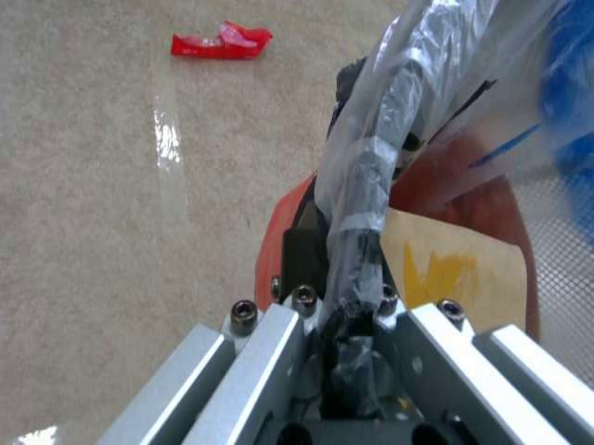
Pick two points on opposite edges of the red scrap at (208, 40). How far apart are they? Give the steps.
True size ≈ 21.8 cm
Edge pixels: (172, 40), (269, 40)
Size in the image = 269 − 172 = 97 px
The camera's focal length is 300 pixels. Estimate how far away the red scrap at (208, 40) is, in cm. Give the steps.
Distance = focal length × true size ÷ size in the image = 300 × 21.8 ÷ 97 = 67.4 cm
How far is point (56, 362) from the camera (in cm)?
36.2
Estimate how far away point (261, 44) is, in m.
0.70
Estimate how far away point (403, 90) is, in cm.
9.2
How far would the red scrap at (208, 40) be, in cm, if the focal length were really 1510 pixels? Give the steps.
Distance = focal length × true size ÷ size in the image = 1510 × 21.8 ÷ 97 = 339.4 cm
